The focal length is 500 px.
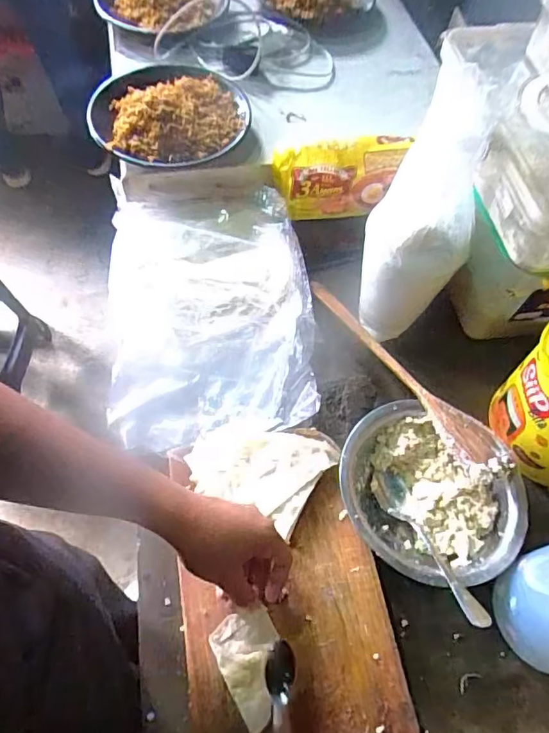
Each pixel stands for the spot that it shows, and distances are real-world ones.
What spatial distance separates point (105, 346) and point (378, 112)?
3.540 ft

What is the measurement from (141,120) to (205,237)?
0.592ft

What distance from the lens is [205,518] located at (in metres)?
0.41

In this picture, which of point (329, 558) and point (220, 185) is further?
point (220, 185)

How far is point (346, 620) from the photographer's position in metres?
0.47

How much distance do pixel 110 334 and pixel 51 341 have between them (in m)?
0.18

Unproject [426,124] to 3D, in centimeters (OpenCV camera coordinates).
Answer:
(15.2, -24.1, 49.7)

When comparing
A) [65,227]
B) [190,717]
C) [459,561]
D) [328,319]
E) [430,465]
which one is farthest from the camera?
[65,227]

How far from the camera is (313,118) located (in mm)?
782

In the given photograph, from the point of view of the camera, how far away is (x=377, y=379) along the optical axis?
1.975 feet

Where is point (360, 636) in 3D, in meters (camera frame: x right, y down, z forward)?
(0.080, 0.251, 0.464)

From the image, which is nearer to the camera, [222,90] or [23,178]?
[222,90]

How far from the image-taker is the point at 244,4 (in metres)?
0.83

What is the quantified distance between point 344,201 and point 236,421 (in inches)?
14.28

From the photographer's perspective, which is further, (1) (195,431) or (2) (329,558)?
(1) (195,431)

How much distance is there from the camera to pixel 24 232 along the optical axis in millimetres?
1840

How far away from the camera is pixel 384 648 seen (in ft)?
1.51

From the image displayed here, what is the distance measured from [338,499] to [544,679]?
0.25 meters

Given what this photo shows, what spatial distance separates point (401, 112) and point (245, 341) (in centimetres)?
50.5

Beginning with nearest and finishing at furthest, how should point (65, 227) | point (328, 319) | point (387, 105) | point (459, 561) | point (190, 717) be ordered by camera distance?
point (190, 717) → point (459, 561) → point (328, 319) → point (387, 105) → point (65, 227)

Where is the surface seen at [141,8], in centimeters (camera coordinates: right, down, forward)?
(-21.1, -56.8, 79.3)

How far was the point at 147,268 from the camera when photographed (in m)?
0.62

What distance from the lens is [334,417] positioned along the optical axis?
1.913ft
